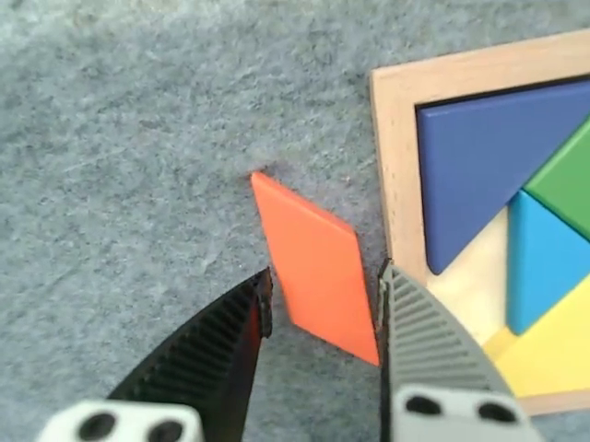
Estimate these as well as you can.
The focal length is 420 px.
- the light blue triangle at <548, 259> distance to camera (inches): 5
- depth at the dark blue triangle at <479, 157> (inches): 4
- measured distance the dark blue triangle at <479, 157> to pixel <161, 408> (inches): 4
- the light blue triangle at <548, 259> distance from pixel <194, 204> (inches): 4
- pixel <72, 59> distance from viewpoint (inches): 4
